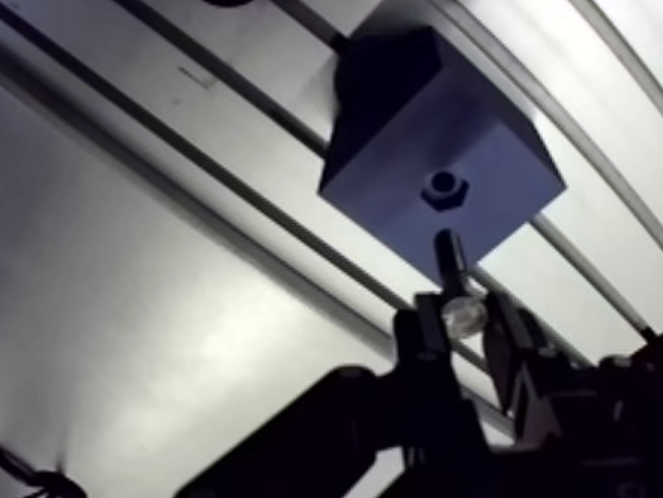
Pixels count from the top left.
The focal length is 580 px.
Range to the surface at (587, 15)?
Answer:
25.4 centimetres
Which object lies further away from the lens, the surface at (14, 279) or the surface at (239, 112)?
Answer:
the surface at (14, 279)
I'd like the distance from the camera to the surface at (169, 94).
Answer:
29.3 centimetres
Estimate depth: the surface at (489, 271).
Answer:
33.9 centimetres
